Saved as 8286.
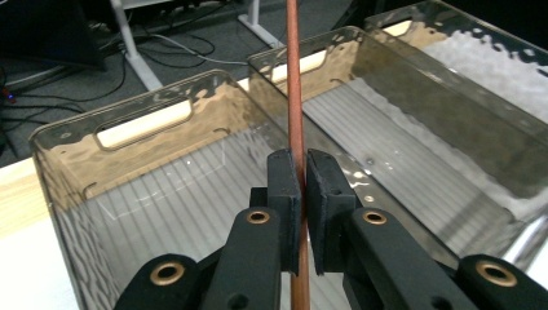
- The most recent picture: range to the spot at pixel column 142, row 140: 25.7 centimetres
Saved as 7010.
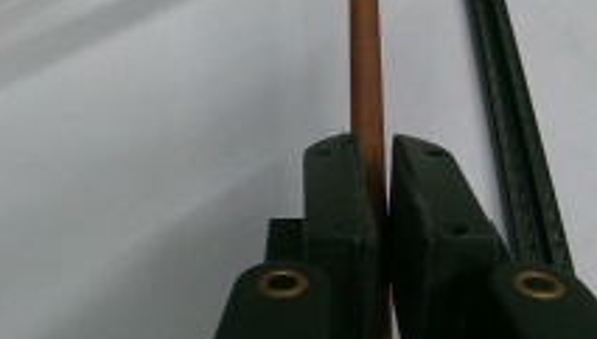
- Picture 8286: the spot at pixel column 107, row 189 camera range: 25.3 centimetres
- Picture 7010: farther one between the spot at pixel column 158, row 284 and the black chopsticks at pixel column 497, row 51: the black chopsticks at pixel column 497, row 51
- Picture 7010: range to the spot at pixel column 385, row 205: 9.8 centimetres
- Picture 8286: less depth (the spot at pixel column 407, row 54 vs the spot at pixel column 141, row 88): the spot at pixel column 407, row 54
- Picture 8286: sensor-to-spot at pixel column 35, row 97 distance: 124.2 centimetres
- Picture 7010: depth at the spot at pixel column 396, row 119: 15.3 centimetres
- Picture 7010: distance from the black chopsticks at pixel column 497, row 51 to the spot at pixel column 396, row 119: 3.6 centimetres
